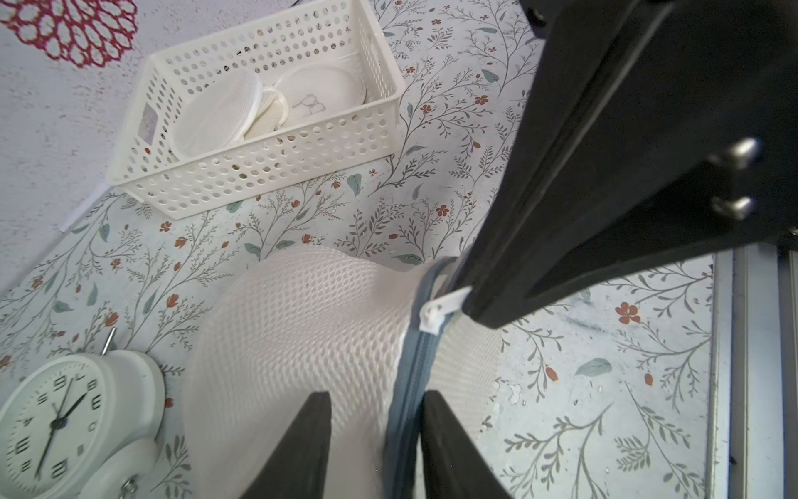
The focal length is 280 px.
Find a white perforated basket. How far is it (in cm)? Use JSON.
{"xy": [328, 32], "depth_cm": 45.3}
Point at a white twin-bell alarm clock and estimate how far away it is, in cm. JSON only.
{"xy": [81, 416], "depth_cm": 22.6}
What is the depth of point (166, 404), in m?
0.26
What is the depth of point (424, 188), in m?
0.33
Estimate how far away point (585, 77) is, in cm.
6.0
